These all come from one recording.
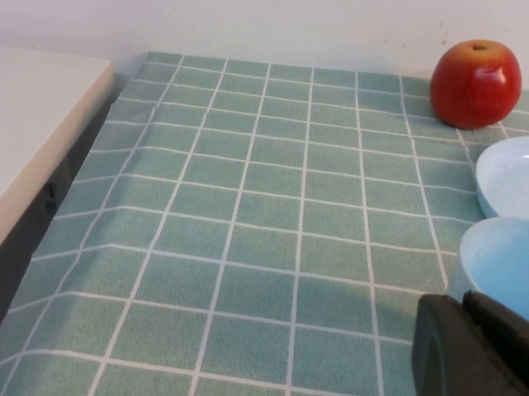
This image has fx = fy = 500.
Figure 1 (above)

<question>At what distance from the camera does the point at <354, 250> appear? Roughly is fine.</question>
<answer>The depth is 35 centimetres.</answer>
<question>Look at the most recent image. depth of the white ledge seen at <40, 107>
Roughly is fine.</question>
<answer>Looks like 49 centimetres.</answer>
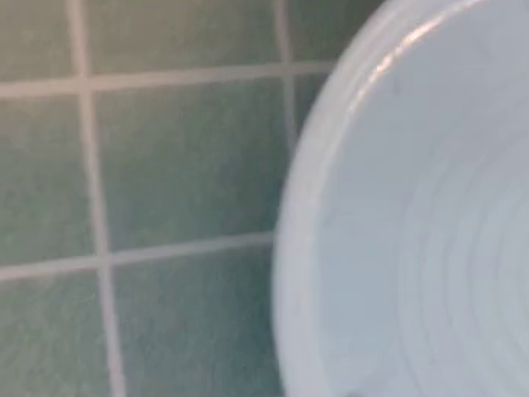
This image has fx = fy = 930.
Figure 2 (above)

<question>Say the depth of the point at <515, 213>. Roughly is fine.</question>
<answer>I'd estimate 25 centimetres.</answer>
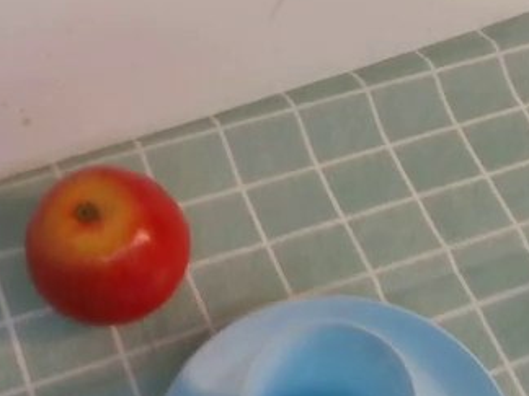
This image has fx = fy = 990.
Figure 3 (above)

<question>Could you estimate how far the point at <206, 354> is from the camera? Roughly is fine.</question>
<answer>It's roughly 52 centimetres from the lens.</answer>
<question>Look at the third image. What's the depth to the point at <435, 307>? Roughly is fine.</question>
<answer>Looks like 56 centimetres.</answer>
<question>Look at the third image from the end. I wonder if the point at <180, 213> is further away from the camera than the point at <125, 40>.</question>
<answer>no</answer>
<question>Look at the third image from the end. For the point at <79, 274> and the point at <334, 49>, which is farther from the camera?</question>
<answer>the point at <334, 49></answer>
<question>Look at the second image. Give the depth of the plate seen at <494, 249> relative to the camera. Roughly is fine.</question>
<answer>The camera is 25 centimetres from the plate seen at <494, 249>.</answer>
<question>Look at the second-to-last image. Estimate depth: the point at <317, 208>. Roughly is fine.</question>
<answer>24 centimetres.</answer>
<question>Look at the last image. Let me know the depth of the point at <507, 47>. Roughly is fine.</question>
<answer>About 67 centimetres.</answer>
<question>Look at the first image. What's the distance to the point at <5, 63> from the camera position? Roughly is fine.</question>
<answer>Looks like 56 centimetres.</answer>
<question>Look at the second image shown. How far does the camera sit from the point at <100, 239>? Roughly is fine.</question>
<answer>23 centimetres from the camera.</answer>
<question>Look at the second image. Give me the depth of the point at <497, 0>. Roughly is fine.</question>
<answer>That's 25 centimetres.</answer>
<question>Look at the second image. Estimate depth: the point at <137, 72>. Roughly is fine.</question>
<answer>Maybe 24 centimetres.</answer>
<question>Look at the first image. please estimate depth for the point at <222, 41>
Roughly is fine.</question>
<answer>Its depth is about 57 centimetres.</answer>
